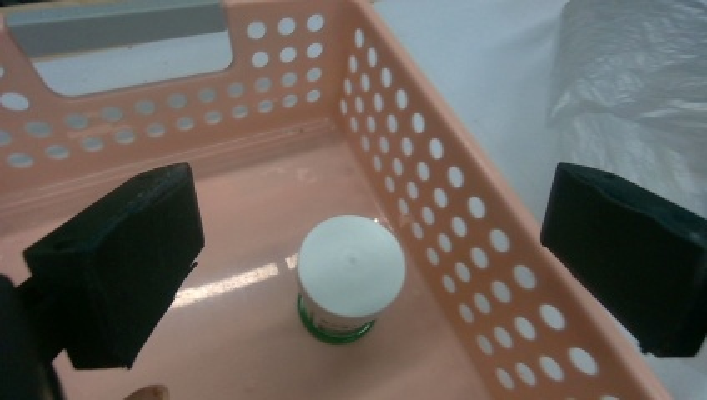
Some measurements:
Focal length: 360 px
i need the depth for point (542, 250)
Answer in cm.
11.7 centimeters or so.

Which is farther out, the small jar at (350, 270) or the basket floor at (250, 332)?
The basket floor, I'd say.

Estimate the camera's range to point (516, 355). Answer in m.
Around 0.142 meters.

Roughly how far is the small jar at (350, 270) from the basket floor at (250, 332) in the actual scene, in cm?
About 6.9 centimeters.

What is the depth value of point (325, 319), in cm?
About 13.5 centimeters.

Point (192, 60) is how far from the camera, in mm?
Approximately 260 millimeters.

